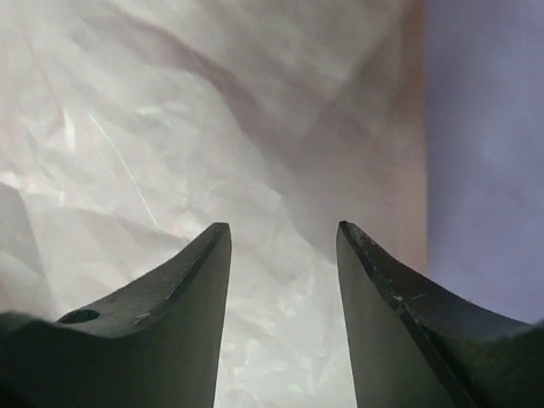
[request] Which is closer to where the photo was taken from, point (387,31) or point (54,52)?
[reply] point (387,31)
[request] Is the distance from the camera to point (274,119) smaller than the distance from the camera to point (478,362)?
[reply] No
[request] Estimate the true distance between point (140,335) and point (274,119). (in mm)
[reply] 128
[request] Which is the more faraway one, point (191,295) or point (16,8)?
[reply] point (16,8)
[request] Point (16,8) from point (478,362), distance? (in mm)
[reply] 231
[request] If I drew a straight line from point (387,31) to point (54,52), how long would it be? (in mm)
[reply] 144
